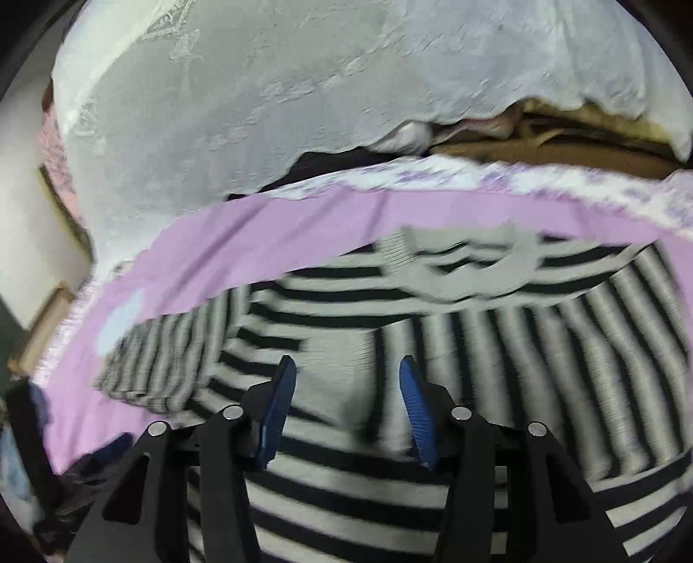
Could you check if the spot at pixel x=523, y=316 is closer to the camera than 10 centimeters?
no

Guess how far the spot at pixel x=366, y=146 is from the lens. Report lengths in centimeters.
45.5

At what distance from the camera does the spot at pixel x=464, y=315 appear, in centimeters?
17.9

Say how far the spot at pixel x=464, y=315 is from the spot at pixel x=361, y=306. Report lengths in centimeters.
8.3

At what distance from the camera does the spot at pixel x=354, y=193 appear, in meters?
0.333

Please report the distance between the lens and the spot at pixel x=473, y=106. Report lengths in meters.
0.326

